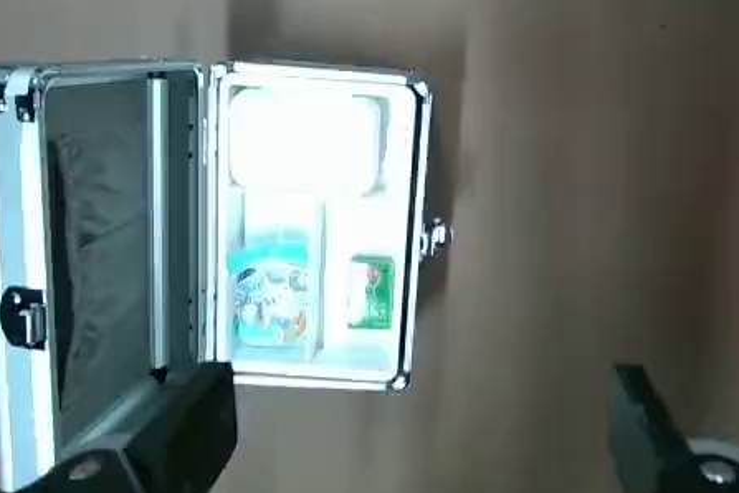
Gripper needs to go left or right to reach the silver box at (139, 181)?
Pretty sure it's left.
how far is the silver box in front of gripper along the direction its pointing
Roughly 28 cm.
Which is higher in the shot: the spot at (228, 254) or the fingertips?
In the shot, the spot at (228, 254) appears higher than the fingertips.
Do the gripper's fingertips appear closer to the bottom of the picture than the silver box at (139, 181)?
Yes.
